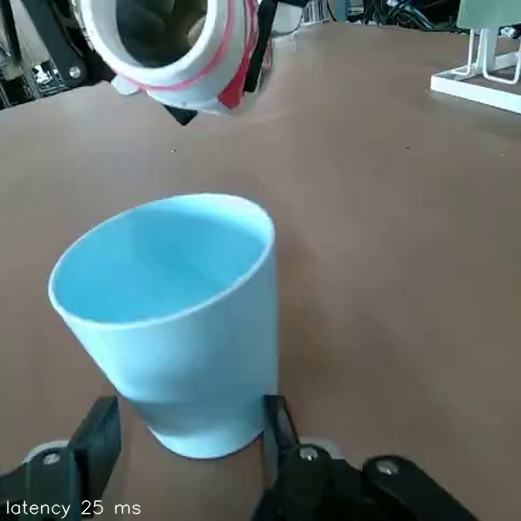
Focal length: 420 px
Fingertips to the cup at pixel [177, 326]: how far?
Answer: approximately 2.3 inches
